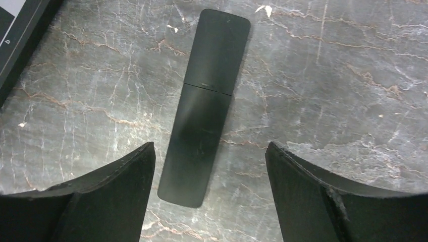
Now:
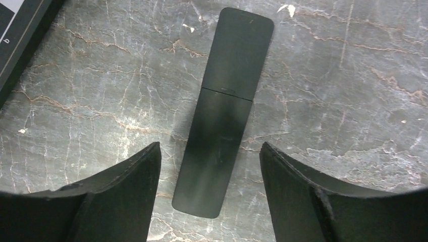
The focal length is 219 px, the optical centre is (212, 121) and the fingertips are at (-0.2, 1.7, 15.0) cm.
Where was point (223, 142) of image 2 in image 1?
[205, 136]
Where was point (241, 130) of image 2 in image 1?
[222, 124]
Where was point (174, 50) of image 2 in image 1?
[160, 49]
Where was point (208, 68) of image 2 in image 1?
[190, 66]
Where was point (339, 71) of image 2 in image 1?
[316, 67]
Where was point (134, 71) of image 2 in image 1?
[123, 69]
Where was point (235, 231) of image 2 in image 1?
[220, 222]
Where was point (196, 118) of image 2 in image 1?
[180, 112]
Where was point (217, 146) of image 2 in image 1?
[200, 139]
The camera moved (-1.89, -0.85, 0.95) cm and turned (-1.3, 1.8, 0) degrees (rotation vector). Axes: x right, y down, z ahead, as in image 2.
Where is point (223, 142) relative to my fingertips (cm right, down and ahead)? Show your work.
Same point in image 1: (205, 136)
Lens distortion: small
With the camera's turn undone = (205, 136) rotated by (1.3, -1.8, 0) degrees = (198, 131)
Parallax in x = 198 - 223 = -25 px
Pixels from centre = 198 - 212 = -14 px
Depth = (focal length · move right - pixels from centre · move ahead) / parallax = (219 · (-1.89) - (-14) · 0.95) / (-25) = (-413.91 - (-13.3)) / (-25) = -400.61 / (-25) = 16.0 cm
Right of the camera = (x - centre x) · depth / focal length = (223 - 212) · 16.0 / 219 = 0.8 cm
Down from the camera = (y - centre y) · depth / focal length = (142 - 121) · 16.0 / 219 = 1.5 cm
From the fingertips = (right, down, depth) - fingertips = (0.8, 1.5, 16.0) - (-0.2, 1.7, 15.0) = (1.0, -0.2, 1.0) cm
Would closing now pinch that exact spot? maybe
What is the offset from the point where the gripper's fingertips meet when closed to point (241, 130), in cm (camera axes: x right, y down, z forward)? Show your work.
Same point in image 1: (222, 124)
Lens distortion: small
With the camera's turn undone = (222, 124) rotated by (1.3, -1.8, 0) degrees = (215, 119)
Parallax in x = 215 - 241 = -26 px
Pixels from centre = 215 - 212 = 3 px
Depth = (focal length · move right - pixels from centre · move ahead) / parallax = (219 · (-1.89) - 3 · 0.95) / (-26) = (-413.91 - 2.85) / (-26) = -416.76 / (-26) = 16.0 cm
Right of the camera = (x - centre x) · depth / focal length = (241 - 212) · 16.0 / 219 = 2.1 cm
Down from the camera = (y - centre y) · depth / focal length = (130 - 121) · 16.0 / 219 = 0.7 cm
From the fingertips = (right, down, depth) - fingertips = (2.1, 0.7, 16.0) - (-0.2, 1.7, 15.0) = (2.3, -1.0, 1.0) cm
Would closing now pinch that exact spot? maybe
